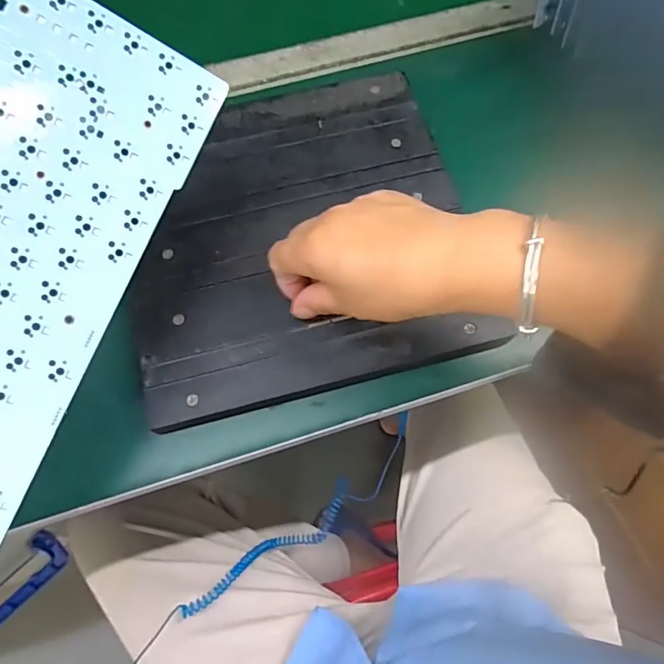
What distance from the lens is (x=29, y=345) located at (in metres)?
0.25

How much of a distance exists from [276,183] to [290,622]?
405 millimetres

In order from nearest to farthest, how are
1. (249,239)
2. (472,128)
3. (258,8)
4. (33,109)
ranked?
(33,109) → (249,239) → (472,128) → (258,8)

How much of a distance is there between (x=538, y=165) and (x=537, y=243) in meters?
0.23

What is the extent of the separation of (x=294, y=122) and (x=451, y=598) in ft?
1.38

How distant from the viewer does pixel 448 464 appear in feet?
1.80

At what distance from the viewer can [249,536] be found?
22.13 inches

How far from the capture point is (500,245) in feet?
0.72

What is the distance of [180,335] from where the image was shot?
0.33 metres

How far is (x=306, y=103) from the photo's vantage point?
15.86 inches

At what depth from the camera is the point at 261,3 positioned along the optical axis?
0.65 metres

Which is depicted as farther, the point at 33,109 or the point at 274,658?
the point at 274,658

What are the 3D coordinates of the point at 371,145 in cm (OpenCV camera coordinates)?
(3.1, -14.7, 38.6)

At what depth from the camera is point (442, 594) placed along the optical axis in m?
0.43

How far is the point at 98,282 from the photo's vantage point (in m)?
0.26

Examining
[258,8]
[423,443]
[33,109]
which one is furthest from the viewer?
[258,8]

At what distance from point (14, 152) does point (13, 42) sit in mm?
55

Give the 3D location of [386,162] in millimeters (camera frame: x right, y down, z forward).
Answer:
(43, -132, 381)

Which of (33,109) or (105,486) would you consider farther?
(105,486)

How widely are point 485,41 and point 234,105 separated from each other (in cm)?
24.0

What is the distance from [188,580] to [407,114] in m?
0.49

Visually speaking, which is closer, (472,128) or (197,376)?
(197,376)

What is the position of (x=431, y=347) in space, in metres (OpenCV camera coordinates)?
(0.067, 0.010, 0.326)
